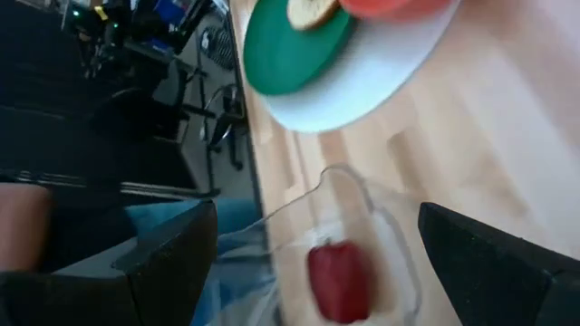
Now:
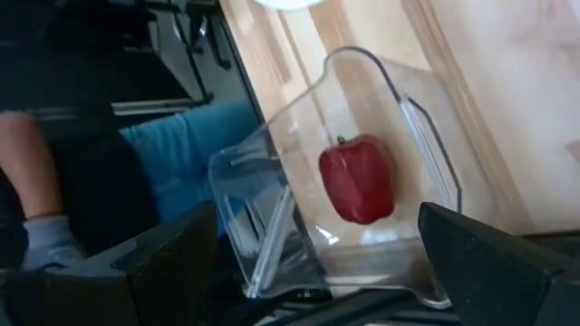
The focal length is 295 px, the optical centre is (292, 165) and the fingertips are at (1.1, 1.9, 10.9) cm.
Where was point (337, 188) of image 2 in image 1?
[320, 284]
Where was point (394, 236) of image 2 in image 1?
out of view
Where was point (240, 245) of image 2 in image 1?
out of view
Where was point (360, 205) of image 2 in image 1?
[339, 304]
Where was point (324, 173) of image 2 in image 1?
[311, 268]
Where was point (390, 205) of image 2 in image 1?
[366, 309]
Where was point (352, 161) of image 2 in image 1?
[336, 261]
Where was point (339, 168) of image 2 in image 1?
[324, 265]
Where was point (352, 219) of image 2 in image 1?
[332, 318]
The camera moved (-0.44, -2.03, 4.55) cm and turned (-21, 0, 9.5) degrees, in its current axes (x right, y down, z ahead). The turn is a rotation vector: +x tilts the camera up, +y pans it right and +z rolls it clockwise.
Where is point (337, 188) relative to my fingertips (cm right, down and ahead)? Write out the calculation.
Match in image 1: (320, 284)
Lens distortion: small
With the camera's turn undone = (320, 284) rotated by (21, 0, -9.5) degrees = (327, 165)
Disparity in y = 165 - 188 = -23 px
Pixels from centre = 165 - 165 = 0 px
Depth = (focal length · move down - pixels from centre · move ahead) / disparity = (295 · (-2.03) - 0 · 4.55) / (-23) = (-598.85 - 0) / (-23) = -598.85 / (-23) = 26.0 cm
Right of the camera = (x - centre x) · depth / focal length = (337 - 292) · 26.0 / 295 = 4.0 cm
Down from the camera = (y - centre y) · depth / focal length = (188 - 165) · 26.0 / 295 = 2.0 cm
From the fingertips = (right, down, depth) - fingertips = (4.0, 2.0, 26.0) - (1.1, 1.9, 10.9) = (2.9, 0.1, 15.1) cm
Between the fingers? no
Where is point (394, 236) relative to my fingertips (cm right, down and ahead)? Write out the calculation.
Match in image 1: out of view, so can't triangulate
Depth ≈ 30.5 cm
Right of the camera ≈ 10.7 cm
Down from the camera ≈ 7.4 cm
From the fingertips = (right, down, depth) - fingertips = (10.7, 7.4, 30.5) - (1.1, 1.9, 10.9) = (9.6, 5.5, 19.6) cm
Between the fingers? no
